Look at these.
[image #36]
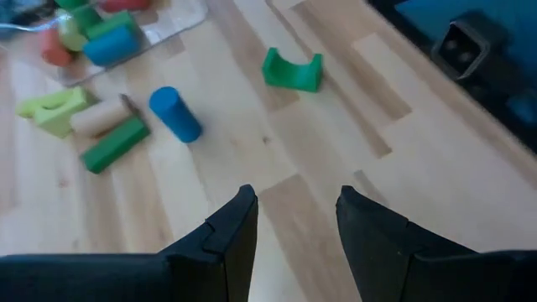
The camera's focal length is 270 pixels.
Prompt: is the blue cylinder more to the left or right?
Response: left

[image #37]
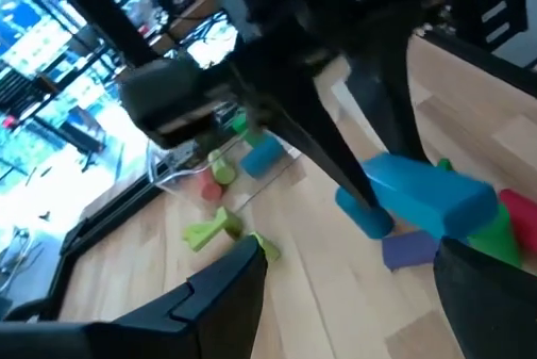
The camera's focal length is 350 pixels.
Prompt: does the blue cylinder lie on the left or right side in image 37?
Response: right

